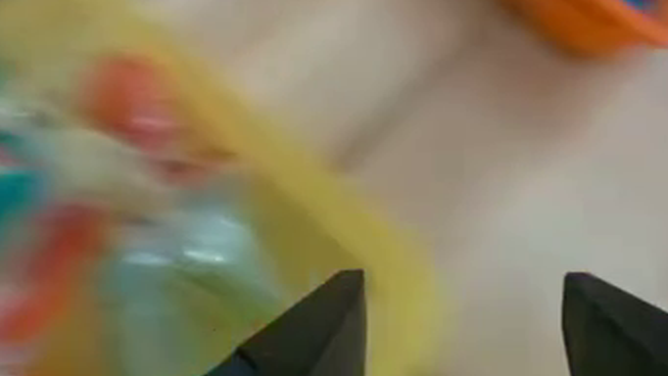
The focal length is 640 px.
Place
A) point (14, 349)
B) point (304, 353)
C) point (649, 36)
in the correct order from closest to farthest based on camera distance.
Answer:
1. point (304, 353)
2. point (649, 36)
3. point (14, 349)

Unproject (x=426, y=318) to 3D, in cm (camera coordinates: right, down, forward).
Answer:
(2.9, 4.0, 19.4)

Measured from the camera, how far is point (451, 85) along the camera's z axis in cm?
20.5

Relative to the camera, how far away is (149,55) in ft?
0.688

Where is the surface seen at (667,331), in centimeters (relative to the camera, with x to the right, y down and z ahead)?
(4.3, 1.8, 7.7)

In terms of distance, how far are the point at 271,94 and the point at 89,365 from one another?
0.095 meters

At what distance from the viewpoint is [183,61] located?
0.697 ft

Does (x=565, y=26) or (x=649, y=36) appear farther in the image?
(x=565, y=26)

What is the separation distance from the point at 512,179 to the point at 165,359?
11.7cm

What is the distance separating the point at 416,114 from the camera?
0.671 ft

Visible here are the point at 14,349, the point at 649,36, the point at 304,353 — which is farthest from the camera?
the point at 14,349

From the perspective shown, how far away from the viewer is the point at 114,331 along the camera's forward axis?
0.185 m

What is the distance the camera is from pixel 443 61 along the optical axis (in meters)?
0.206

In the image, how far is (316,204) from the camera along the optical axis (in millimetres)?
201

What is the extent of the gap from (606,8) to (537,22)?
0.177 feet

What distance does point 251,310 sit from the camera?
0.193 meters

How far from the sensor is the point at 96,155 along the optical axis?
0.198m

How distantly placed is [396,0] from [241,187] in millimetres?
80

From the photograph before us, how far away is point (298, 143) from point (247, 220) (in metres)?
0.029

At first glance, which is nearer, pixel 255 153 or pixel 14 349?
pixel 14 349

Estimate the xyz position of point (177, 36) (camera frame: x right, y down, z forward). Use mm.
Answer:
(-50, -49, 214)

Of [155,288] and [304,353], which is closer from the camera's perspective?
[304,353]

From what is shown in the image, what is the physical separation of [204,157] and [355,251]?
0.180ft
